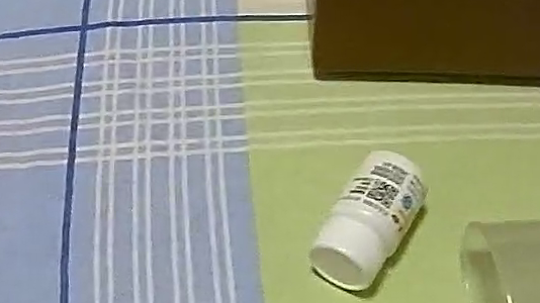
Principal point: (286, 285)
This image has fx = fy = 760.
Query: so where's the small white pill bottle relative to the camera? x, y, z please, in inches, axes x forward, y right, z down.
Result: [10.1, 1.4, -0.3]
